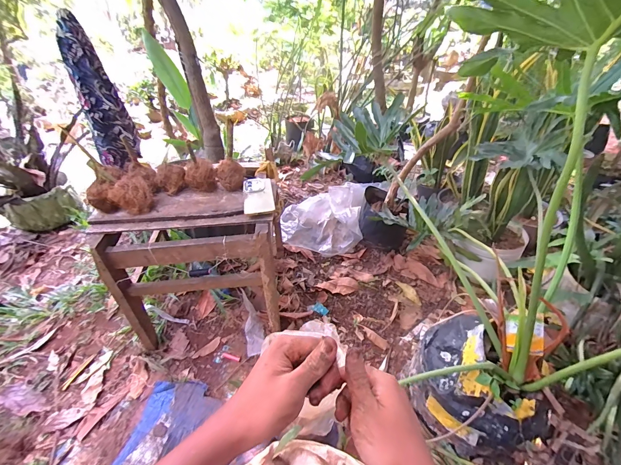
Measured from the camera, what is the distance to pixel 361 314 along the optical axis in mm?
1051

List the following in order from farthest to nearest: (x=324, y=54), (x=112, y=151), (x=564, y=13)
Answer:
(x=324, y=54), (x=112, y=151), (x=564, y=13)

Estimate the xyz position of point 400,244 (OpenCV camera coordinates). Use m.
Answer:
(0.401, 0.055, 1.353)

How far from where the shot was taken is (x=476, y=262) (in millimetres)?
1058

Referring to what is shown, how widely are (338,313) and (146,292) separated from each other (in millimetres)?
604

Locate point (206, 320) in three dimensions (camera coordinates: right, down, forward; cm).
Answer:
(-36.2, 30.6, 105.7)

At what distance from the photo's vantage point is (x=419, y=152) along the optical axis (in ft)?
3.38

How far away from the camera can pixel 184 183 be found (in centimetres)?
81.8

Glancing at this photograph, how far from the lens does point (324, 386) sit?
0.964 feet

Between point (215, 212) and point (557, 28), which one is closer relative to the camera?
point (557, 28)

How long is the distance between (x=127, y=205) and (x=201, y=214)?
18.6 centimetres

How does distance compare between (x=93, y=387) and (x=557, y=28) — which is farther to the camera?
(x=93, y=387)

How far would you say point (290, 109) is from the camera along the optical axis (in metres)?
2.31

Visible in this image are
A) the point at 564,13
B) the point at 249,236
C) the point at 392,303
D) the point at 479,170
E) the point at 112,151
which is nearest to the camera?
the point at 564,13

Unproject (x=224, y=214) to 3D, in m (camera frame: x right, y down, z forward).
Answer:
(-0.212, -0.044, 0.755)

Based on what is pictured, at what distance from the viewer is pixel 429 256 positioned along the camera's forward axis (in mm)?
1306

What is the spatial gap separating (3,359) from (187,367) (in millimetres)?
596

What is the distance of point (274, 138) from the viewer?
2074mm

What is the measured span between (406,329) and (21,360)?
123.0cm

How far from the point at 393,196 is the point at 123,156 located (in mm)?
938

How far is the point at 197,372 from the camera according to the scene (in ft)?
3.03

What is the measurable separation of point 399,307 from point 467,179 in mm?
608

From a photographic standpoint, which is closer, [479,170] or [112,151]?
[112,151]
